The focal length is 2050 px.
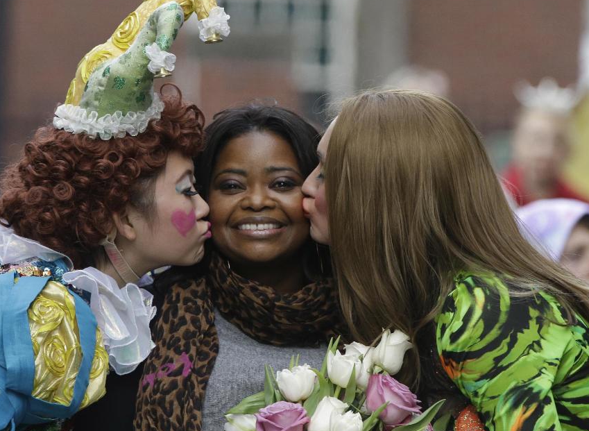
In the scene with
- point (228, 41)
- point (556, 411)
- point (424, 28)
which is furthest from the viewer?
point (424, 28)

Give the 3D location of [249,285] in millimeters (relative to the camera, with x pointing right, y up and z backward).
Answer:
(-157, -243, -7141)

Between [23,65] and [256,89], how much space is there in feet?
14.5

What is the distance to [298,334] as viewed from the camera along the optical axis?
721 cm

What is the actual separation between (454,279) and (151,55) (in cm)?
118

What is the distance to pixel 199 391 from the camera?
668 cm

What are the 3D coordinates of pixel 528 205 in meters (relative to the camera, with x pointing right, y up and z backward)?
(1.44, 0.06, -12.61)

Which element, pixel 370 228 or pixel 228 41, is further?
pixel 228 41

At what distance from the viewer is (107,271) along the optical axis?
7123 mm

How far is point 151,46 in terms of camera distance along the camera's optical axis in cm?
646

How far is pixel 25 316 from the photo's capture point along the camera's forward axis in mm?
5951

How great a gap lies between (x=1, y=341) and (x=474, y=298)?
1377 millimetres

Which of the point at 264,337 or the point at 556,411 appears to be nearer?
the point at 556,411

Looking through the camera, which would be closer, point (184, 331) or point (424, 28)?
point (184, 331)

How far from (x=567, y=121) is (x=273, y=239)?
7918 millimetres

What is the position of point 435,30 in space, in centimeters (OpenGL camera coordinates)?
(170, 224, -2486)

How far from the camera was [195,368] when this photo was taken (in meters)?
6.77

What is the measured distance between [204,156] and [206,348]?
874mm

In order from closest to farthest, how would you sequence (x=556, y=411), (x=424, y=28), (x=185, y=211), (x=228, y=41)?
1. (x=556, y=411)
2. (x=185, y=211)
3. (x=228, y=41)
4. (x=424, y=28)

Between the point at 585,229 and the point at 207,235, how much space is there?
4.25 metres

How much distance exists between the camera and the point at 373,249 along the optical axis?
21.6ft

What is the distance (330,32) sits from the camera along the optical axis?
24997 mm

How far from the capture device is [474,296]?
6.01 metres
